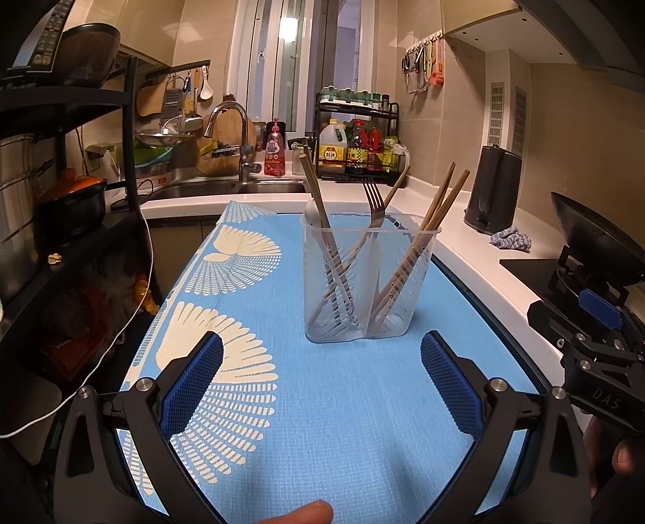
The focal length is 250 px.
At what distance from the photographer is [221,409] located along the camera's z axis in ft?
0.66

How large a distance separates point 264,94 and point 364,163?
0.67m

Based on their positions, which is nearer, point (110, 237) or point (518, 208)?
point (110, 237)

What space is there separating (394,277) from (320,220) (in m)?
0.11

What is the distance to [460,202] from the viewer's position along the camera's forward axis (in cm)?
88.9

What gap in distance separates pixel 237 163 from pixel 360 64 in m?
0.87

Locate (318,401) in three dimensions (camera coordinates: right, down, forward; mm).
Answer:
(-5, 143, 227)

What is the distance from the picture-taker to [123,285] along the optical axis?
2.143ft

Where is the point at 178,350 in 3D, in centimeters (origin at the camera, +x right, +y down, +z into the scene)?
(-17.7, 10.7, 25.2)

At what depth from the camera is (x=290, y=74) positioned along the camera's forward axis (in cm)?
105.5

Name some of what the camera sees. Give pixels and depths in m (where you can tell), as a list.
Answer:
- bottle rack (359,141): 1.030 m
- metal fork (374,202): 0.270 m
- blue patterned mat (323,423): 0.203 m
- clear plastic utensil holder (369,319)

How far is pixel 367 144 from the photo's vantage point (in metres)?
1.04

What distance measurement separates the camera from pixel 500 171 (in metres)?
0.49

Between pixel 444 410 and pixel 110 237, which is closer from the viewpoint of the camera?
pixel 444 410

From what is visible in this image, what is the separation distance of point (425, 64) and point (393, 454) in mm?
1186

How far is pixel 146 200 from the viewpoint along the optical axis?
0.70 meters

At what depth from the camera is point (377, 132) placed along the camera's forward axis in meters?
1.05

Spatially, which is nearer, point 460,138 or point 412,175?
point 460,138
